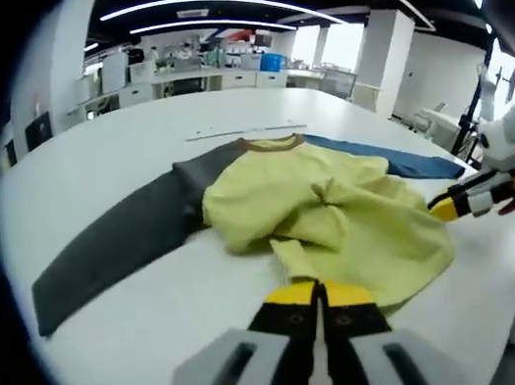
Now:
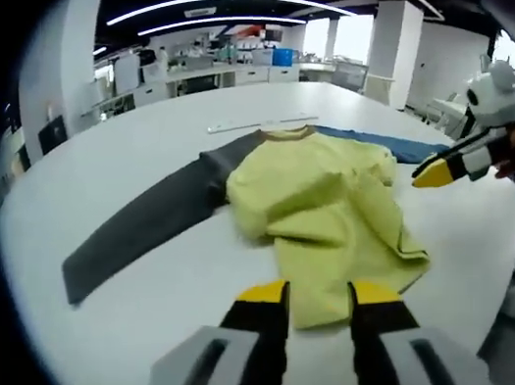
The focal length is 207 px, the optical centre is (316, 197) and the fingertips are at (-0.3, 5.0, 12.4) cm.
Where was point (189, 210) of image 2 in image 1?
[164, 227]
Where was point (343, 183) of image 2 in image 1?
[337, 199]
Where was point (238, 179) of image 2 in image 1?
[218, 194]
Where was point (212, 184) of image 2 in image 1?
[186, 199]
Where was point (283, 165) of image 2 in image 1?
[270, 178]
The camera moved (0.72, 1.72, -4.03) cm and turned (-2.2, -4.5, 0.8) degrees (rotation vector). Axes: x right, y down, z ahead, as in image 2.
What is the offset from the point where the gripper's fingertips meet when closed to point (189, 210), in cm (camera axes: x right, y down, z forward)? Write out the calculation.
In image 1: (164, 227)
Lens distortion: too large to triangulate
Estimated depth ≈ 23.1 cm
Right of the camera ≈ -16.3 cm
Down from the camera ≈ 1.7 cm
Offset = (right, down, depth) - fingertips = (-16.3, 1.7, 23.1) - (-0.3, 5.0, 12.4) = (-16.0, -3.3, 10.7) cm
Between the fingers? no
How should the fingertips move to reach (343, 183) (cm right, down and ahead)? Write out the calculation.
In image 1: (337, 199)
Lens distortion: small
Without the rotation = (337, 199) rotated by (2.2, 4.5, -0.8) degrees = (354, 191)
Disparity in x = 354 - 343 = 11 px
Pixels from centre = 354 - 316 = 38 px
Depth = (focal length · move right - pixels from centre · move ahead) / disparity = (207 · 0.72 - 38 · (-4.03)) / 11 = (149.04 - (-153.14)) / 11 = 302.18 / 11 = 27.5 cm
Right of the camera = (x - centre x) · depth / focal length = (343 - 316) · 27.5 / 207 = 3.6 cm
Down from the camera = (y - centre y) · depth / focal length = (183 - 197) · 27.5 / 207 = -1.9 cm
Offset = (right, down, depth) - fingertips = (3.6, -1.9, 27.5) - (-0.3, 5.0, 12.4) = (3.9, -6.9, 15.1) cm
Between the fingers? no
